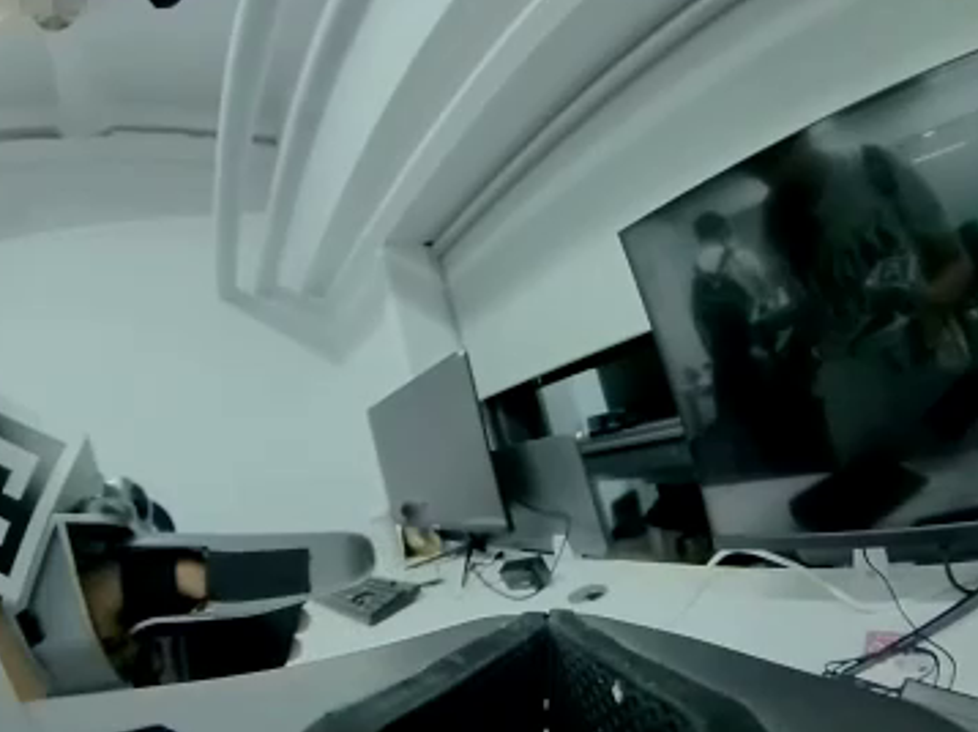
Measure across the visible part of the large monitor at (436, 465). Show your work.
Actual span ≈ 36.4 cm
Edge pixels: (415, 377), (453, 531)
Span in the image = √((453 − 415)² + (531 − 377)²) = 159 px
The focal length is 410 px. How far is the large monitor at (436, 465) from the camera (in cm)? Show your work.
Depth = focal length × actual span / span in the image = 410 × 36.4 / 159 = 93.9 cm
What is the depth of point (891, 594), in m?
0.341
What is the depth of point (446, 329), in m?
1.424
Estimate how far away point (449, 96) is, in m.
0.946
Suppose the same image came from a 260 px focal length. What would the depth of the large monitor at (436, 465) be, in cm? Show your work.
Depth = focal length × actual span / span in the image = 260 × 36.4 / 159 = 59.5 cm
